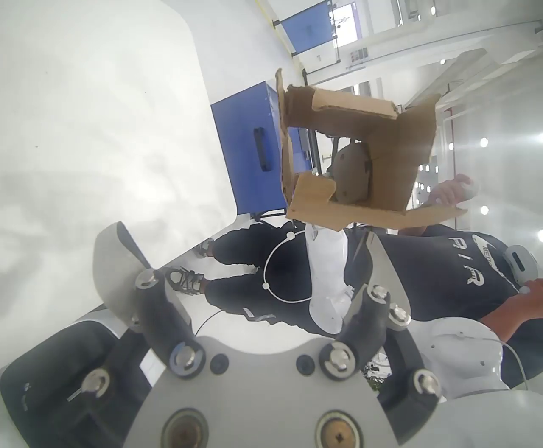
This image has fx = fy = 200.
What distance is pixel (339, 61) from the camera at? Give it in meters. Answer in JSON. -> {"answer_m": 4.843}
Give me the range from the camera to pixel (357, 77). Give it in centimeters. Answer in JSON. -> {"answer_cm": 482.8}
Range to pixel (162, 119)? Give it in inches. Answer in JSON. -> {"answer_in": 17.0}
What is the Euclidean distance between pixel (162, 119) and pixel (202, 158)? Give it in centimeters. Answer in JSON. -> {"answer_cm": 13.3}
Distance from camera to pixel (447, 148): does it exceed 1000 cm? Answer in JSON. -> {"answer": false}
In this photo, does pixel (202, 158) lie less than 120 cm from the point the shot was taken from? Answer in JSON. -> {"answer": true}
